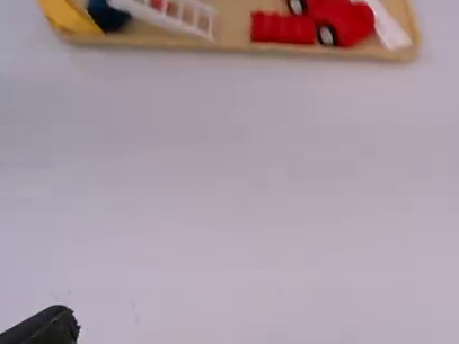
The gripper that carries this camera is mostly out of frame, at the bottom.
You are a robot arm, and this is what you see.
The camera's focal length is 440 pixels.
Q: Which direction, up or down in its own view, must the hand go to point right at the white ladder at pixel (x=167, y=8)?
[A] down
[B] up
A: B
Q: quick check: the white ladder at pixel (x=167, y=8) left or right of the tool tip
[A] left
[B] right
A: A
Q: How far must you still advance to be level with the white ladder at pixel (x=167, y=8)?
[A] 15.0 in
[B] 25.2 in
A: A
